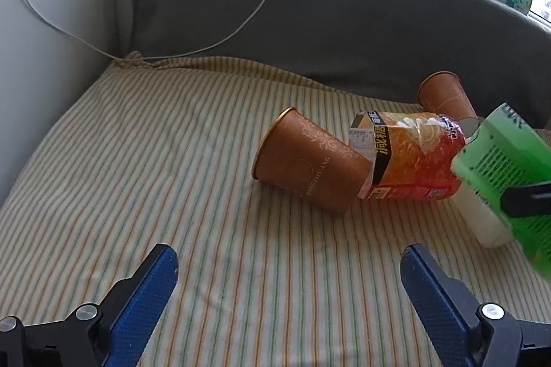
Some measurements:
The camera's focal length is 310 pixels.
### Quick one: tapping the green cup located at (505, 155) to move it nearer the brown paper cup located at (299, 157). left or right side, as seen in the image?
right

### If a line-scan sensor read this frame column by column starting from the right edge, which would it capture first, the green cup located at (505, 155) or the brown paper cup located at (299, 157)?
the green cup

